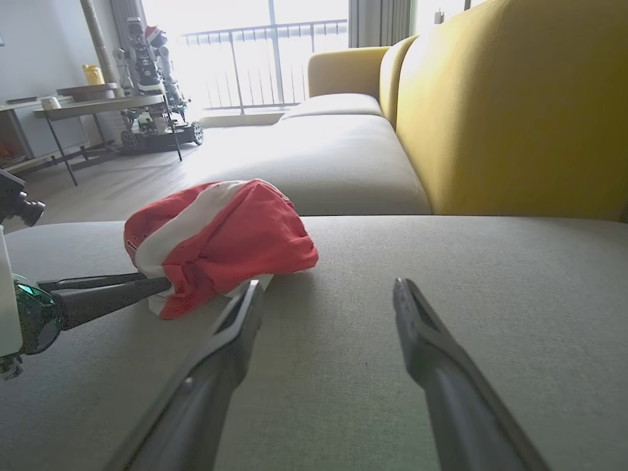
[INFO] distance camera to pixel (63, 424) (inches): 8.1
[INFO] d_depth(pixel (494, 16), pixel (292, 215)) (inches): 7.4
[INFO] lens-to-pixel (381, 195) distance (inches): 26.1
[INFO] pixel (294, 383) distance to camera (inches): 8.5
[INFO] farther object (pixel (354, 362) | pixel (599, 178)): pixel (599, 178)
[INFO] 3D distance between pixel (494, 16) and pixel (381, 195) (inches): 13.0
